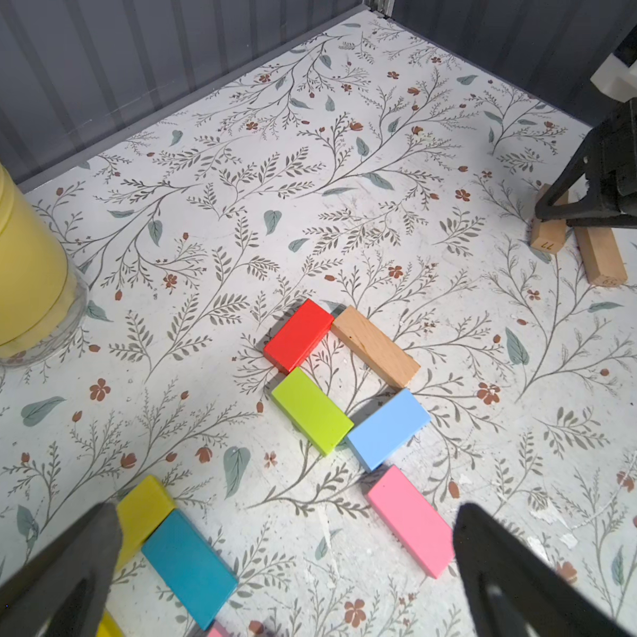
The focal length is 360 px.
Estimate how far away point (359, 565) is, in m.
0.238
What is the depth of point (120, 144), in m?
0.418
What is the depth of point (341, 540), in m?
0.245
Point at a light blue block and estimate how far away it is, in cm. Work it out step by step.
Position in the image: (399, 419)
Endpoints: (356, 455), (418, 403)
Span in the image = √((418 - 356)² + (455 - 403)²) = 81 px
True span ≈ 6.1 cm
Depth = focal length × true span / span in the image = 360 × 6.1 / 81 = 27.1 cm
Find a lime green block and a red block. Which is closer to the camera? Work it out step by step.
Lime green block: at (322, 421), depth ≈ 26.6 cm
Red block: at (308, 326), depth ≈ 29.9 cm
Compare the depths: 26.6 < 29.9
Closer to the camera: lime green block
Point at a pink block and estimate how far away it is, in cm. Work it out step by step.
Position in the image: (396, 498)
Endpoints: (398, 537), (431, 506)
Span in the image = √((431 - 398)² + (537 - 506)²) = 45 px
True span ≈ 3.0 cm
Depth = focal length × true span / span in the image = 360 × 3.0 / 45 = 24.0 cm
